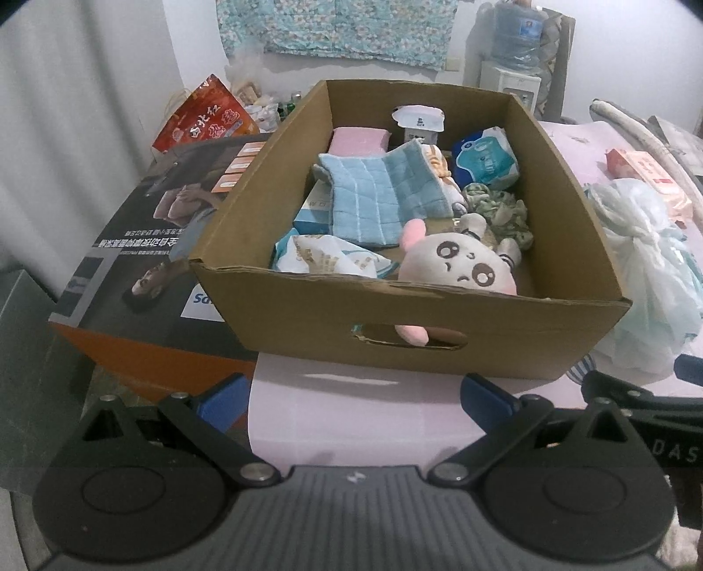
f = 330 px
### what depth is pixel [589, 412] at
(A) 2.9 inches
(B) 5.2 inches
(A) 2.9 inches

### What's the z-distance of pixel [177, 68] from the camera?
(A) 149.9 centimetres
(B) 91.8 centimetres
(B) 91.8 centimetres

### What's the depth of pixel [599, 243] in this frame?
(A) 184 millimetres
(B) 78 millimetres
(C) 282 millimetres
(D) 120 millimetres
(A) 184 millimetres

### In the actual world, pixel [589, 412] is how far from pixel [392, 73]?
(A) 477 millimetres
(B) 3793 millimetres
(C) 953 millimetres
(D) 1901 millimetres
(D) 1901 millimetres

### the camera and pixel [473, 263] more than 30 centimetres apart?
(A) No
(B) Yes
(A) No

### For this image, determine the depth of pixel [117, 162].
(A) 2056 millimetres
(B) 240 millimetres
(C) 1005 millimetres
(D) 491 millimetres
(C) 1005 millimetres

